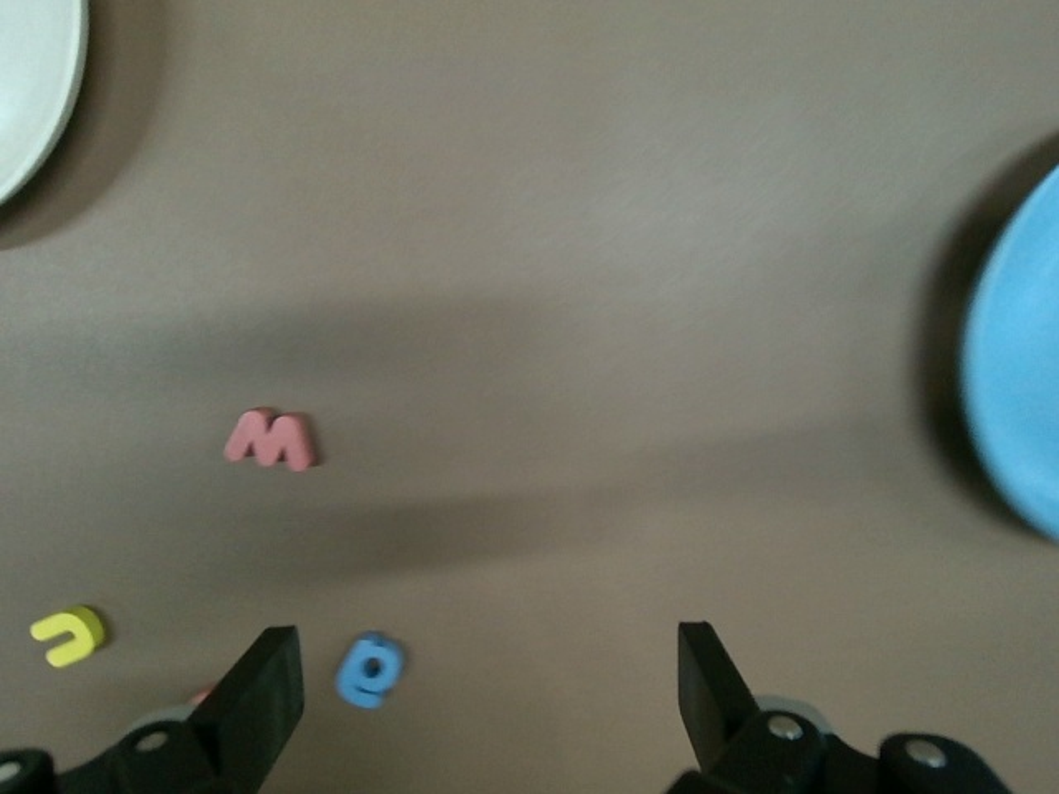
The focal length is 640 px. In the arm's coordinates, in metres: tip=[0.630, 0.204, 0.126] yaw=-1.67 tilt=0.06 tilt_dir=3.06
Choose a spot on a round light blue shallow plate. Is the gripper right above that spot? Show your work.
Round light blue shallow plate: at (1010, 363)
Where the gripper would land: (506, 483)
Error right in the image ≈ 0.221 m
Error up in the image ≈ 0.053 m
Image right, in the arm's axes = (cos(yaw), sin(yaw)) = (cos(-1.67), sin(-1.67)) = (-0.099, -0.995)
Image up, in the arm's axes = (-sin(yaw), cos(yaw)) = (0.995, -0.099)
Move = error right · image right + error up · image up = 0.221 · (-0.099, -0.995) + 0.053 · (0.995, -0.099) = (0.031, -0.225) m
Goal = tip + move = (0.630, 0.204) + (0.031, -0.225) = (0.661, -0.021) m
Distance to move = √(0.031² + (-0.225)²) = 0.227 m
Lined up (within 0.02 m)? 0.227 ≥ 0.02, so no
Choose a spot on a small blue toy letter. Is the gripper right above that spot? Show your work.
Small blue toy letter: at (369, 670)
Where the gripper would land: (506, 483)
Error right in the image ≈ -0.065 m
Error up in the image ≈ -0.090 m
Image right, in the arm's axes = (cos(yaw), sin(yaw)) = (cos(-1.67), sin(-1.67)) = (-0.099, -0.995)
Image up, in the arm's axes = (-sin(yaw), cos(yaw)) = (0.995, -0.099)
Move = error right · image right + error up · image up = -0.065 · (-0.099, -0.995) + (-0.090) · (0.995, -0.099) = (-0.083, 0.074) m
Goal = tip + move = (0.630, 0.204) + (-0.083, 0.074) = (0.547, 0.278) m
Distance to move = √((-0.083)² + 0.074²) = 0.111 m
Lined up (within 0.02 m)? 0.111 ≥ 0.02, so no
